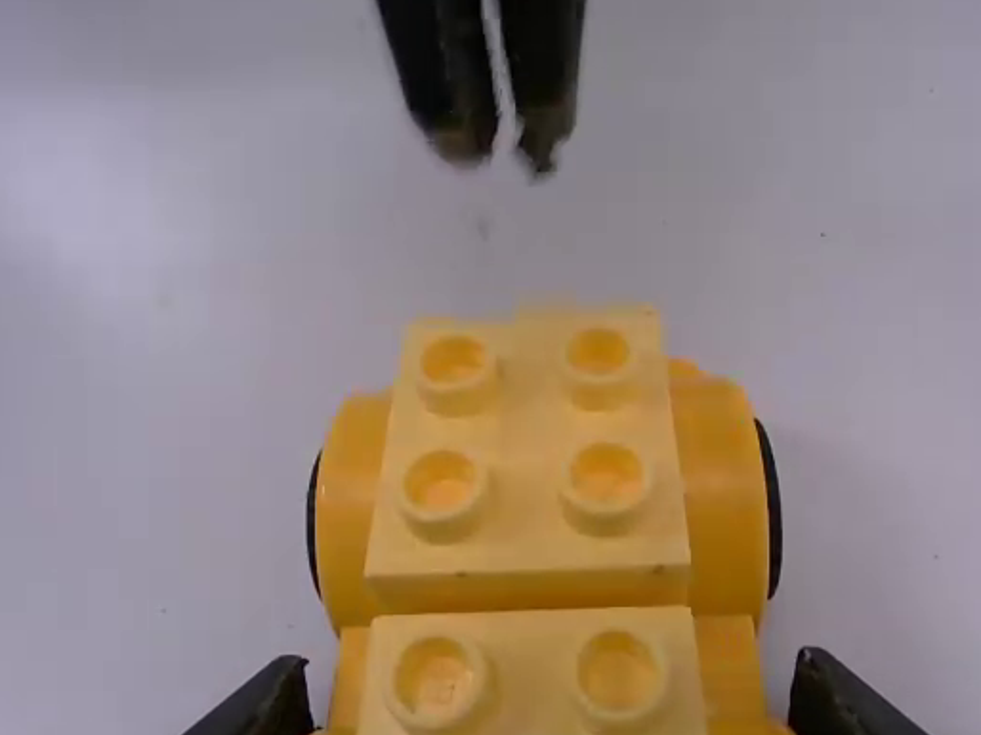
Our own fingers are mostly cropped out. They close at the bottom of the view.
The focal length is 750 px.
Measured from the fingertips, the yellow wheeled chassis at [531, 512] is 3 centimeters away.
